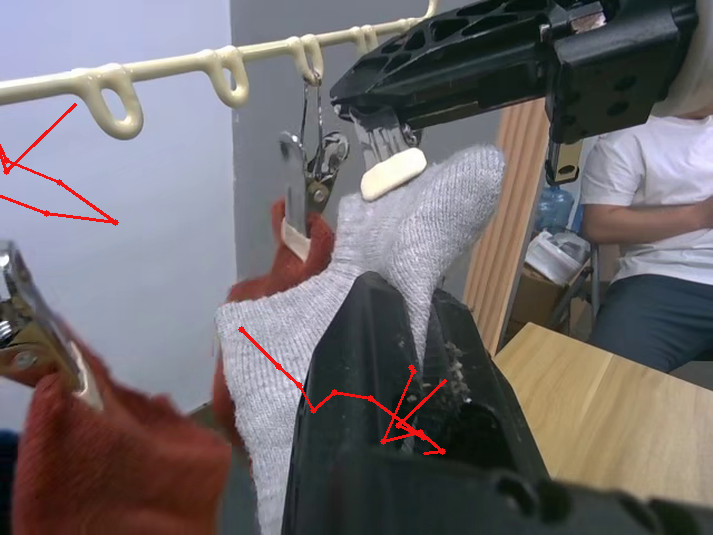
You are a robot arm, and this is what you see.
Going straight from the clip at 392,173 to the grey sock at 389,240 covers 38 mm.
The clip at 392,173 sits 129 mm from the camera.
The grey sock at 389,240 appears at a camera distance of 98 mm.
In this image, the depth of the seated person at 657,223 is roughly 947 mm.
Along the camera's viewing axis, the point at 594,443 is 373 mm out.
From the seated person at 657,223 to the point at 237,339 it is 1087 mm.
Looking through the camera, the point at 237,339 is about 118 mm away.
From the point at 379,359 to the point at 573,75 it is 103 mm.
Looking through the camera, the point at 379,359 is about 65 mm away.
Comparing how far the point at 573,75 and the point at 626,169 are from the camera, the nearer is the point at 573,75.
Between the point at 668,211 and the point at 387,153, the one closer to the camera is the point at 387,153.
